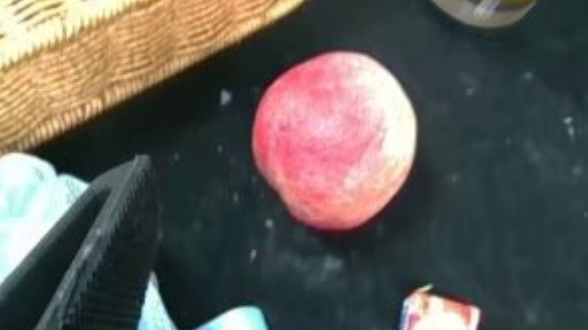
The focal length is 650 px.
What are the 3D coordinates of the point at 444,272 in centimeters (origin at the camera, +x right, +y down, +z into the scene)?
(6.9, 4.9, 29.0)

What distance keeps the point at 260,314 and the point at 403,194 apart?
3.56 inches

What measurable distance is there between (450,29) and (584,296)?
0.156 meters

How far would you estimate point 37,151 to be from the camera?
0.292 m

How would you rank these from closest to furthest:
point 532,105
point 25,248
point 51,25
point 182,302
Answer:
point 25,248
point 51,25
point 182,302
point 532,105

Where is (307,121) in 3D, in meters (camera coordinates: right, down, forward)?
(0.005, -0.016, 0.241)

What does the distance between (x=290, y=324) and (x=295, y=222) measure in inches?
1.81

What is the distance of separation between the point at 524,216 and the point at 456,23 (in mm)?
114

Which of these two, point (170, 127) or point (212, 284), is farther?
point (170, 127)

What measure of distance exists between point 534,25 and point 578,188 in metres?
0.100

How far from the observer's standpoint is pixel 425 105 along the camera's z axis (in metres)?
0.327

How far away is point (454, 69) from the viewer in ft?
1.114

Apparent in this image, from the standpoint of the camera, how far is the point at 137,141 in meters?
0.300

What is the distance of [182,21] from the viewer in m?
0.288

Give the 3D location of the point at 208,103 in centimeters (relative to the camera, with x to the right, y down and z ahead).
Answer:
(-3.9, -2.9, 31.3)

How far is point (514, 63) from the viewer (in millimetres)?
346

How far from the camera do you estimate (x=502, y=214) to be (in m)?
0.306

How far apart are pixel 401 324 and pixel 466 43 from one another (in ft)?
0.529

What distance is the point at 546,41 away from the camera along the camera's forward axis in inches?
14.01

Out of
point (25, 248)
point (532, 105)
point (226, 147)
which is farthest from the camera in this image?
point (532, 105)

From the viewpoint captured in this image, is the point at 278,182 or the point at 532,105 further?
the point at 532,105

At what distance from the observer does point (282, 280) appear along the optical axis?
0.280 metres

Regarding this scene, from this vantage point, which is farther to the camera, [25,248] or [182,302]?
[182,302]
